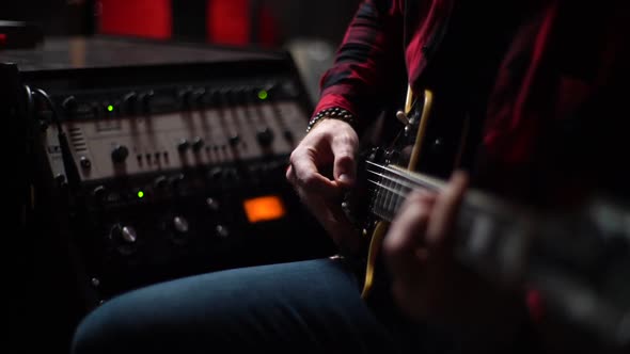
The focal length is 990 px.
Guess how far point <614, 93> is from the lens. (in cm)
105.9 cm
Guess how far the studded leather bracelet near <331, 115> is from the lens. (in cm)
149.6 cm
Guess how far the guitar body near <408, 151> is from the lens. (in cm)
127.0 cm
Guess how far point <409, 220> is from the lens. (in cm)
104.0 cm
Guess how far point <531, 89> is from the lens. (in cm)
114.0 cm
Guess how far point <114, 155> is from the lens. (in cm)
164.5 cm
